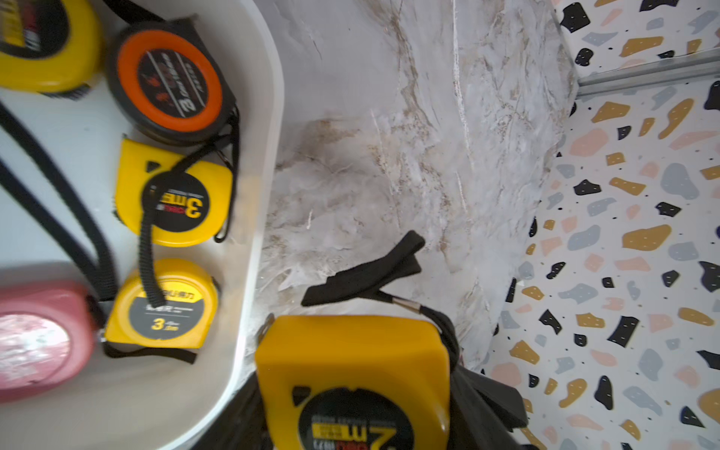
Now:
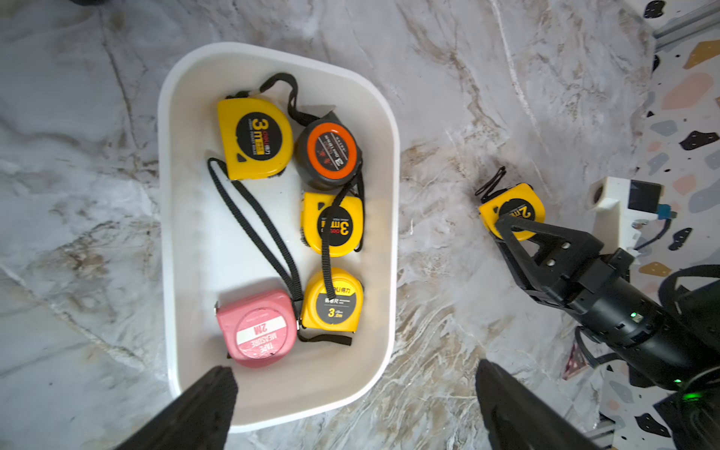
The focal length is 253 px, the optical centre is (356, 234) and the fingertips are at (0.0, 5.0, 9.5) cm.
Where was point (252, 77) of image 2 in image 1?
out of view
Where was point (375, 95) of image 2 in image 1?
[250, 13]
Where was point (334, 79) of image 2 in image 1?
out of view
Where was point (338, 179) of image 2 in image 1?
[182, 131]
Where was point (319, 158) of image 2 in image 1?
[145, 88]
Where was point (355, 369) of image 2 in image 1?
[189, 401]
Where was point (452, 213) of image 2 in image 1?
[362, 211]
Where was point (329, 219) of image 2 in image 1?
[160, 191]
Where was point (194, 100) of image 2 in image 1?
out of view
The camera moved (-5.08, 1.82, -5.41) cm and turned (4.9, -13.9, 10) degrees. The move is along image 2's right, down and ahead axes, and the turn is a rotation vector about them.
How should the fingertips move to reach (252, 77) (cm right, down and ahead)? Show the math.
In image 1: out of view, so can't triangulate
Estimated depth ≈ 18.1 cm
Right of the camera ≈ -7.4 cm
Down from the camera ≈ -10.6 cm
Offset = (right, down, depth) - fingertips = (-7.4, -10.6, 18.1) - (0.0, 5.0, 9.5) = (-7.4, -15.6, 8.6) cm
Between the fingers? no
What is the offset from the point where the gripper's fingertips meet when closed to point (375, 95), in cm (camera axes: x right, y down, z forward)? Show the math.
In image 1: (250, 13)
Lens distortion: small
With the camera's turn undone = (250, 13) rotated by (-4.9, 13.9, -10) degrees = (291, 77)
Disparity in x = 291 - 375 = -84 px
Pixels from centre = 291 - 356 = -65 px
Depth = (focal length × move right - pixels from centre × move ahead) / disparity = (253 × (-5.08) - (-65) × (-5.41)) / (-84) = (-1285.24 - 351.65) / (-84) = -1636.89 / (-84) = 19.5 cm
Right of the camera ≈ 1.5 cm
Down from the camera ≈ -10.1 cm
Offset = (right, down, depth) - fingertips = (1.5, -10.1, 19.5) - (0.0, 5.0, 9.5) = (1.5, -15.1, 10.0) cm
Between the fingers? no
